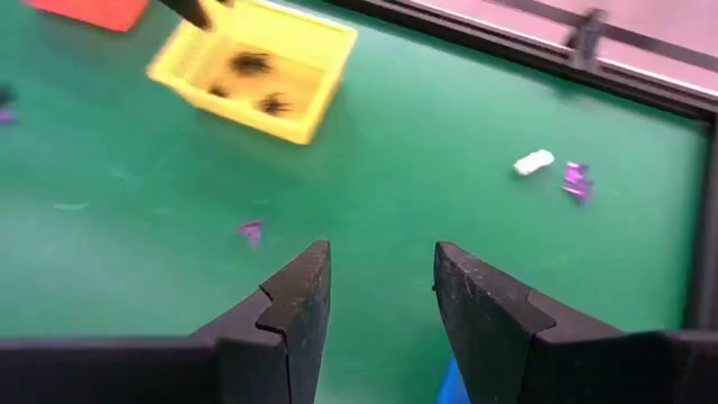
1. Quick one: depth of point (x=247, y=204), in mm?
335 mm
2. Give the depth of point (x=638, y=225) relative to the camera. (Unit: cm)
32.2 cm
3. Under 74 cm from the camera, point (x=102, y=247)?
yep
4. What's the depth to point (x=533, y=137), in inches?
13.9 in
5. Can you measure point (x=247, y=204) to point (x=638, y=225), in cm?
35.1 cm
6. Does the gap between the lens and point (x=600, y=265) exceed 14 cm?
yep
